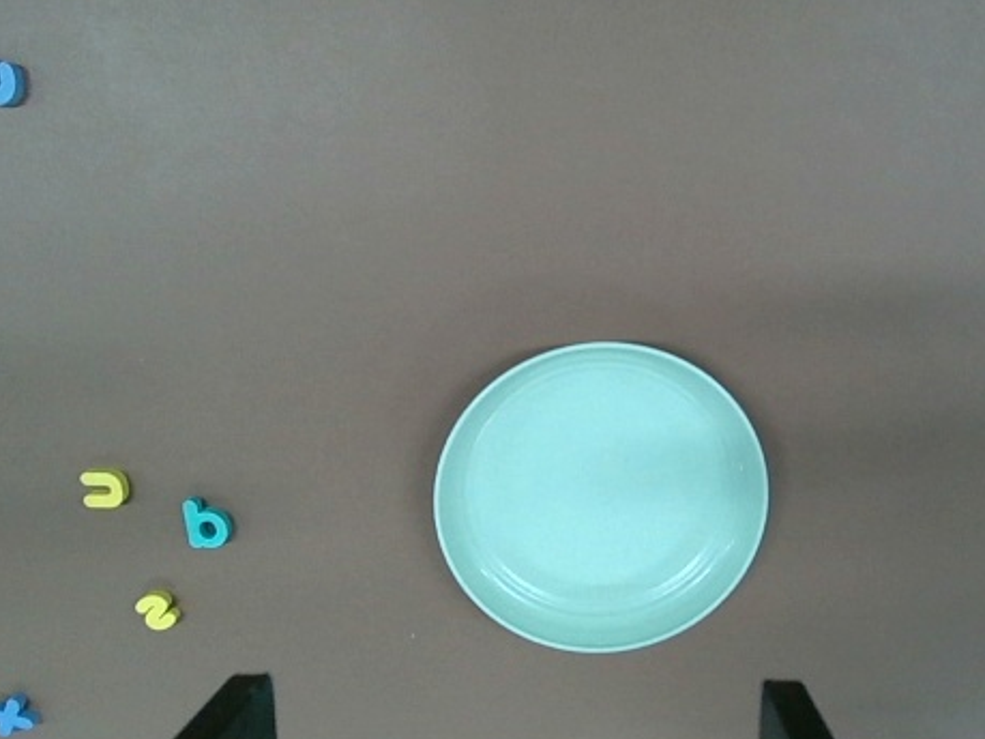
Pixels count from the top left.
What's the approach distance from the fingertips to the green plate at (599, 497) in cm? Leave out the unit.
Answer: 34.8
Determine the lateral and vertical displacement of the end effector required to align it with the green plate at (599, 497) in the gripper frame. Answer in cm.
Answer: 2.6 to the right, 4.3 down
